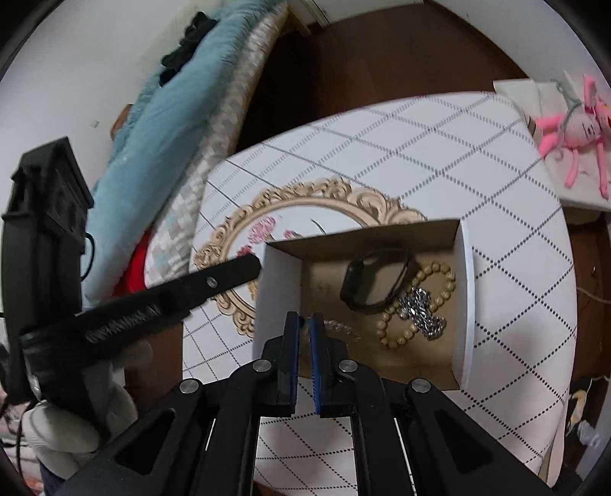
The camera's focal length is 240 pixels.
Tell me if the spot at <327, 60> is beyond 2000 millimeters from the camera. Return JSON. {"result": false}
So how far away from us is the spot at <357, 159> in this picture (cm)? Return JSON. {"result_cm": 27.5}
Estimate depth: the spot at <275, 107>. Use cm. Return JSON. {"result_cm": 112.8}
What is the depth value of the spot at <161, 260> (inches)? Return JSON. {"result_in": 17.1}
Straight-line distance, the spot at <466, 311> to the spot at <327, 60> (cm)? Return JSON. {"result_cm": 152.7}
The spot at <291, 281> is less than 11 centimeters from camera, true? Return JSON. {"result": false}
